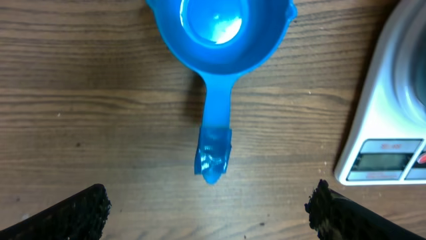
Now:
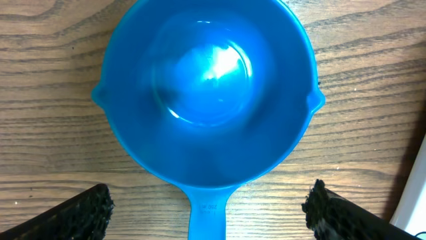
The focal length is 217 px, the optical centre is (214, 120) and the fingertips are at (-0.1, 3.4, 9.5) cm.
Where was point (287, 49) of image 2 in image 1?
out of view
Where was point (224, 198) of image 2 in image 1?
[230, 84]
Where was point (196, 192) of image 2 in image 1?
[211, 77]
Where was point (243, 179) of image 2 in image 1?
[244, 69]
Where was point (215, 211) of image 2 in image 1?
[224, 92]
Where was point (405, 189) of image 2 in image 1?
[356, 112]
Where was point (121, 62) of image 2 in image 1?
out of view
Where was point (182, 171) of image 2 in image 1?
[202, 61]
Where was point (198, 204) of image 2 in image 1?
[212, 87]
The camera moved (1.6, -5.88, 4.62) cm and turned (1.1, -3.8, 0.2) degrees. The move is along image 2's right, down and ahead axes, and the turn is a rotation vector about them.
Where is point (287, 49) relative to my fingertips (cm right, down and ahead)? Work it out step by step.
In image 1: out of view, so can't triangulate
Depth by eye ~ 9.6 cm
Right of the camera = (x - centre x) * depth / focal length = (287 - 214) * 9.6 / 217 = 3.2 cm
Down from the camera = (y - centre y) * depth / focal length = (49 - 120) * 9.6 / 217 = -3.1 cm
Offset = (right, down, depth) - fingertips = (3.2, -3.1, 9.6) - (-0.1, 3.4, 9.5) = (3.3, -6.5, 0.1) cm
Between the fingers? no
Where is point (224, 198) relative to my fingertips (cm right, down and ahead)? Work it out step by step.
In image 1: (230, 84)
Lens distortion: small
Corrected for the turn = (230, 84) rotated by (-1.1, 3.8, -0.2) degrees = (244, 88)
Parallax in y = 88 - 198 = -110 px
Pixels from centre = 88 - 120 = -32 px
Depth = (focal length * move down - pixels from centre * move ahead) / parallax = (217 * (-5.88) - (-32) * 4.62) / (-110) = (-1275.96 - (-147.84)) / (-110) = -1128.12 / (-110) = 10.3 cm
Right of the camera = (x - centre x) * depth / focal length = (224 - 214) * 10.3 / 217 = 0.5 cm
Down from the camera = (y - centre y) * depth / focal length = (198 - 120) * 10.3 / 217 = 3.7 cm
Offset = (right, down, depth) - fingertips = (0.5, 3.7, 10.3) - (-0.1, 3.4, 9.5) = (0.6, 0.3, 0.8) cm
Between the fingers? maybe
